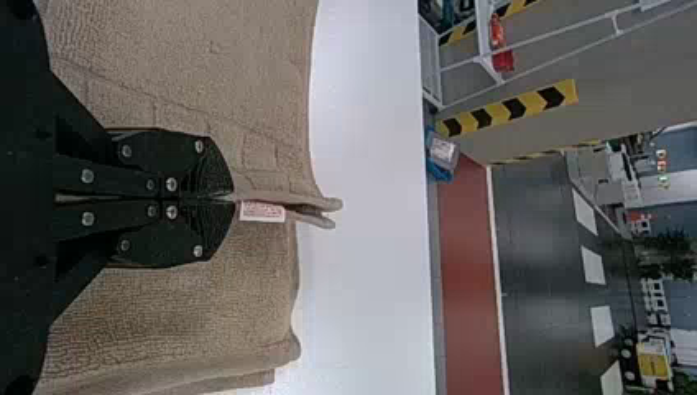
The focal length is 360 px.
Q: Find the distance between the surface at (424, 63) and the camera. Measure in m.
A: The surface at (424, 63) sits about 2.187 m away.
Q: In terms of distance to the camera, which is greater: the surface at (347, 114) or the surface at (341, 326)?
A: That would be the surface at (347, 114).
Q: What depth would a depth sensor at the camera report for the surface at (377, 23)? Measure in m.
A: Somewhere near 0.439 m.
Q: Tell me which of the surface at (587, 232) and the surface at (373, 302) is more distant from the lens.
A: The surface at (587, 232) is the farther one.
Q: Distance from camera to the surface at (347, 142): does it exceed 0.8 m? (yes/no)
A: No.
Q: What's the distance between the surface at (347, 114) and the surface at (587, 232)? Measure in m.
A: Looks like 7.409 m.
